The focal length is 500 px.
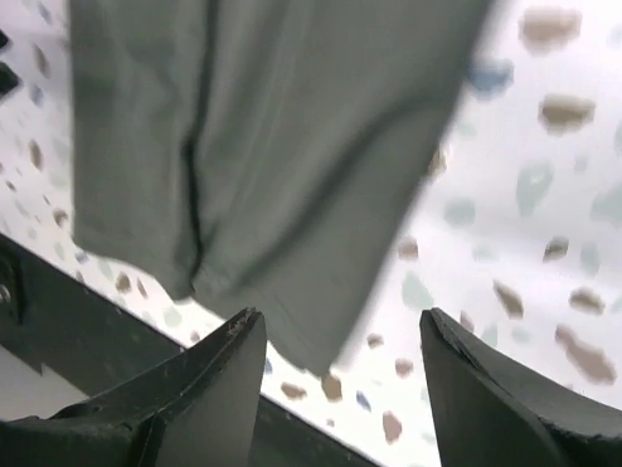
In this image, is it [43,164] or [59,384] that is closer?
[43,164]

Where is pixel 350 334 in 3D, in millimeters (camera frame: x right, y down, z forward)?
(21, 54, 264)

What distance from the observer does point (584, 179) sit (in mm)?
182

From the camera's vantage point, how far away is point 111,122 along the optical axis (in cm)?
31.2

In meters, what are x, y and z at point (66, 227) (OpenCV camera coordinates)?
(-0.184, -0.004, 0.384)

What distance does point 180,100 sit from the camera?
26.8 cm

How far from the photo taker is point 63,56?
32.5 centimetres

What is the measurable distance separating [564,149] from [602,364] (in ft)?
0.302

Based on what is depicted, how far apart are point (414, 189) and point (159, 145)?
15.1 cm

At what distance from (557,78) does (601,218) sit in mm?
55

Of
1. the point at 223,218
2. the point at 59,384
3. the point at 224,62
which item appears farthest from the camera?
the point at 59,384

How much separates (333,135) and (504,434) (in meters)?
0.174

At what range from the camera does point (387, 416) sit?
26.8 cm

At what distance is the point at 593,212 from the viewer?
7.21 inches

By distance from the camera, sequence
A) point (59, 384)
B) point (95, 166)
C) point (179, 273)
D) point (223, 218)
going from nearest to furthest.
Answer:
point (223, 218)
point (179, 273)
point (95, 166)
point (59, 384)

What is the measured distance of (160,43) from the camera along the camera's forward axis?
266mm

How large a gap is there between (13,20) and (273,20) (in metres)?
0.216

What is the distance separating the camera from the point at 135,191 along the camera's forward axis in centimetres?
31.3

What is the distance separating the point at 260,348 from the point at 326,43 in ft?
0.456

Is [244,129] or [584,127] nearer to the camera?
[584,127]

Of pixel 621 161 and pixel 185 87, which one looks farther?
pixel 185 87

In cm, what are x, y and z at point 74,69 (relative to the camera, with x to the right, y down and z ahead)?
(-14.5, -10.0, 31.8)

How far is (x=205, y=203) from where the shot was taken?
0.931 feet
